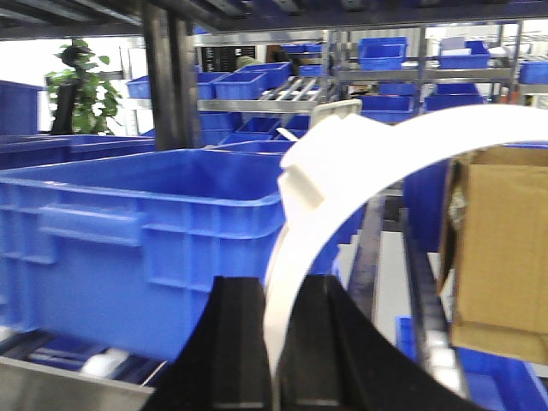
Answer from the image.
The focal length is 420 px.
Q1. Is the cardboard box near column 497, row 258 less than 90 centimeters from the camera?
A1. yes

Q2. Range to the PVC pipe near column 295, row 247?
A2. 10.1 centimeters

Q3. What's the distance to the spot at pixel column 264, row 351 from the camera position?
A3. 8.7 centimeters

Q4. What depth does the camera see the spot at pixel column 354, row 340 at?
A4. 8.7 centimeters

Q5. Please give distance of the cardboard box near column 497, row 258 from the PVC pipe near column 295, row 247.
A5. 34.0 centimeters

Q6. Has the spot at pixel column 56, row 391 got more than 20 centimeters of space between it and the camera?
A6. yes

